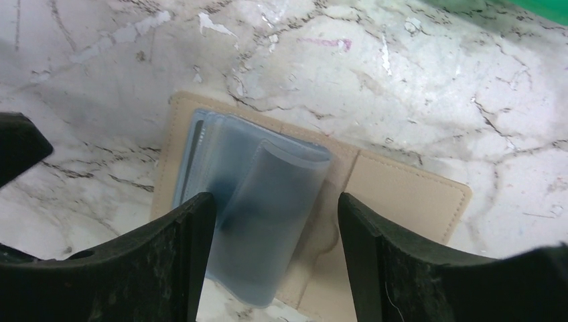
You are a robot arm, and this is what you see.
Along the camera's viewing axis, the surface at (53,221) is 17.8 cm out.
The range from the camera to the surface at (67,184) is 17.1 cm.
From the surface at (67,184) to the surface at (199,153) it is 8.6 cm.
